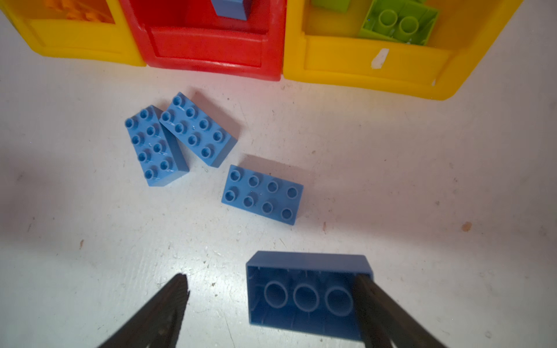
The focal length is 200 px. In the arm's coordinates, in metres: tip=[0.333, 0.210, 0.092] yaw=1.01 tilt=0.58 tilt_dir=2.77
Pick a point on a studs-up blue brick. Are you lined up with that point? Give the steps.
Studs-up blue brick: at (161, 160)
Where the gripper would land: (275, 269)
Gap right in the picture ≈ -0.106 m
Gap up in the picture ≈ 0.069 m
Picture right, in the arm's axes = (cos(yaw), sin(yaw)) = (cos(1.01), sin(1.01)) = (0.532, 0.847)
Picture up, in the arm's axes = (-sin(yaw), cos(yaw)) = (-0.847, 0.532)
Move = gap right · picture right + gap up · picture up = -0.106 · (0.532, 0.847) + 0.069 · (-0.847, 0.532) = (-0.115, -0.053) m
Target = tip + move = (0.333, 0.210) + (-0.115, -0.053) = (0.218, 0.157) m
Length of the move = √((-0.115)² + (-0.053)²) = 0.127 m
Lined up (within 0.02 m)? 0.127 ≥ 0.02, so no
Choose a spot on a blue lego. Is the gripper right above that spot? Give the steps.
Blue lego: at (267, 196)
Where the gripper would land: (275, 269)
Gap right in the picture ≈ -0.011 m
Gap up in the picture ≈ 0.040 m
Picture right, in the arm's axes = (cos(yaw), sin(yaw)) = (cos(1.01), sin(1.01)) = (0.532, 0.847)
Picture up, in the arm's axes = (-sin(yaw), cos(yaw)) = (-0.847, 0.532)
Move = gap right · picture right + gap up · picture up = -0.011 · (0.532, 0.847) + 0.040 · (-0.847, 0.532) = (-0.040, 0.012) m
Target = tip + move = (0.333, 0.210) + (-0.040, 0.012) = (0.293, 0.222) m
Length of the move = √((-0.040)² + 0.012²) = 0.042 m
Lined up (within 0.02 m)? 0.042 ≥ 0.02, so no
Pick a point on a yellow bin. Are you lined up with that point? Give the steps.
Yellow bin: at (327, 56)
Where the gripper would land: (275, 269)
Gap right in the picture ≈ 0.037 m
Gap up in the picture ≈ 0.135 m
Picture right, in the arm's axes = (cos(yaw), sin(yaw)) = (cos(1.01), sin(1.01)) = (0.532, 0.847)
Picture up, in the arm's axes = (-sin(yaw), cos(yaw)) = (-0.847, 0.532)
Move = gap right · picture right + gap up · picture up = 0.037 · (0.532, 0.847) + 0.135 · (-0.847, 0.532) = (-0.095, 0.103) m
Target = tip + move = (0.333, 0.210) + (-0.095, 0.103) = (0.238, 0.313) m
Length of the move = √((-0.095)² + 0.103²) = 0.140 m
Lined up (within 0.02 m)? 0.140 ≥ 0.02, so no
